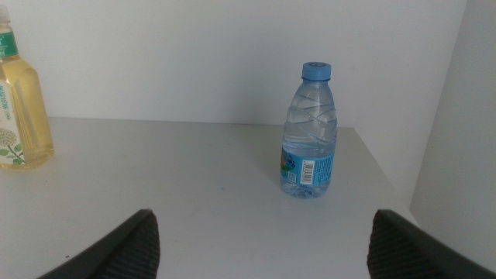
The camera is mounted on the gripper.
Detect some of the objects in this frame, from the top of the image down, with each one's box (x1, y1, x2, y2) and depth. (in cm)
1. yellow oil bottle: [0, 5, 54, 169]; 46.6 cm
2. clear plastic water bottle: [281, 62, 337, 198]; 41.1 cm

